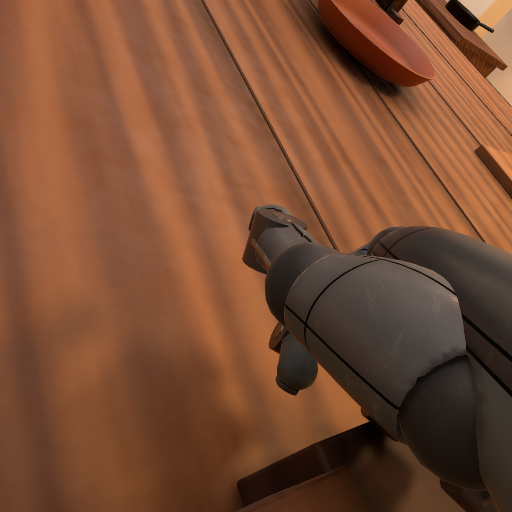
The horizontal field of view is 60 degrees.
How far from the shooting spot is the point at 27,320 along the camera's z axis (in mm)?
193

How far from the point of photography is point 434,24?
1.464 meters

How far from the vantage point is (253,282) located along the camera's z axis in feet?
0.930

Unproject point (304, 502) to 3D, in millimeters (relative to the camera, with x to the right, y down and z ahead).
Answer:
(13, 66, 119)

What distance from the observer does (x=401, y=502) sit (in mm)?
168

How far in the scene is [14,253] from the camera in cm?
20.8

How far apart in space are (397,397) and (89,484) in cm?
13.8

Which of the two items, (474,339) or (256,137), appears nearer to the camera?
(474,339)

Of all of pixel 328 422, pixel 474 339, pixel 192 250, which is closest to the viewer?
pixel 474 339

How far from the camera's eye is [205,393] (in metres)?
0.219

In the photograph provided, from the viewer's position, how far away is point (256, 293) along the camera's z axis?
279 mm

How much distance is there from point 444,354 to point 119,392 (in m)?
0.155

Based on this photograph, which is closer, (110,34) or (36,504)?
(36,504)

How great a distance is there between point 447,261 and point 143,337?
15.8 cm

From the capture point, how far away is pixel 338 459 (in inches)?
6.46

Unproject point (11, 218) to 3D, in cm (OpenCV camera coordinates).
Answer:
(-12.0, -1.8, 21.7)

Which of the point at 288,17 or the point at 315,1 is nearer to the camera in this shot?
the point at 288,17

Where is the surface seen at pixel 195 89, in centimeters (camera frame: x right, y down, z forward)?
(-5.3, -14.5, 38.5)

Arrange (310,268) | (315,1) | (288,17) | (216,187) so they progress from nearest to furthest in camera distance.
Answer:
1. (310,268)
2. (216,187)
3. (288,17)
4. (315,1)

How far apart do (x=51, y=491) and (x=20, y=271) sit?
9.6cm

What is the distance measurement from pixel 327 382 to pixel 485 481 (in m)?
0.201

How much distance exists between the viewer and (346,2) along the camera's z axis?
0.776 metres

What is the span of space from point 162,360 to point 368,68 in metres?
0.605
